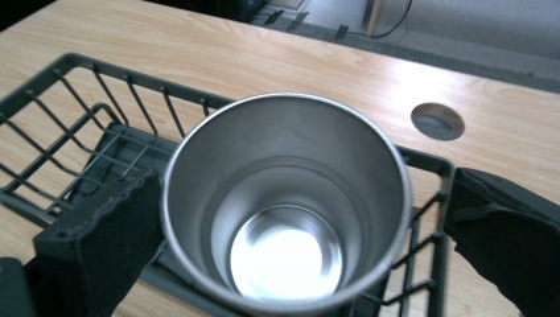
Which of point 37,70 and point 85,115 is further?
point 37,70

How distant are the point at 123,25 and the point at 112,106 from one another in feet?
0.54

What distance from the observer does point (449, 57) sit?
4.531 feet

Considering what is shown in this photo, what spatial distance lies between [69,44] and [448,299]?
0.49 metres

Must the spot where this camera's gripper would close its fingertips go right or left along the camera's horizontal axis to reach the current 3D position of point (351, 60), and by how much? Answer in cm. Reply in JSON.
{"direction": "right", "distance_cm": 7.6}

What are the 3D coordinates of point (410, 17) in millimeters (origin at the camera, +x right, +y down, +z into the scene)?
(693, -747, 1502)

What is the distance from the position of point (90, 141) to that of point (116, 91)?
2.78 inches

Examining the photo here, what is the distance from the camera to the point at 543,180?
23.6 cm

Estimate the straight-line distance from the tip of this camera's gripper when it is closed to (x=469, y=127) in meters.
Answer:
0.24

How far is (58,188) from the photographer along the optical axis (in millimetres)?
245

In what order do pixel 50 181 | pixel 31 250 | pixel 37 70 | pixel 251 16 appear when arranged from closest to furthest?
pixel 31 250 → pixel 50 181 → pixel 37 70 → pixel 251 16

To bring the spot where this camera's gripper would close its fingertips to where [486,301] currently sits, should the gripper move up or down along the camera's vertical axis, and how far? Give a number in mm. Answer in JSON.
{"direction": "down", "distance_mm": 84}

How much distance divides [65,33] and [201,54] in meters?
0.20

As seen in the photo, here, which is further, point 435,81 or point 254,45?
point 254,45

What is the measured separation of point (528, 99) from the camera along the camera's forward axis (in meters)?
0.29

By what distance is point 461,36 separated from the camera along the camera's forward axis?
4.751ft

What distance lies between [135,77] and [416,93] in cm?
26.4

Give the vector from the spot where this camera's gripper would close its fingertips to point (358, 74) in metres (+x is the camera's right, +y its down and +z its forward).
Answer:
(0.080, -0.103, 0.206)

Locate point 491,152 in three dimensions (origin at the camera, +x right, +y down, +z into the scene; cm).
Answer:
(18.9, -0.6, 25.2)

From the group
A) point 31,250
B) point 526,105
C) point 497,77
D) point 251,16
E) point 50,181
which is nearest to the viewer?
point 31,250

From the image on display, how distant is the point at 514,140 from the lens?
26.0cm

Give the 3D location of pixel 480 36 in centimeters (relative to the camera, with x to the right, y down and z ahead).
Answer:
(99.8, -61.0, 140.8)

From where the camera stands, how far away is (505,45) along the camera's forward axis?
54.61 inches

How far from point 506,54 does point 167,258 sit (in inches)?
68.82

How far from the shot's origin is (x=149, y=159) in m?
0.25

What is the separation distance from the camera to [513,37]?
1349mm

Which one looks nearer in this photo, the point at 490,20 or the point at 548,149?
the point at 548,149
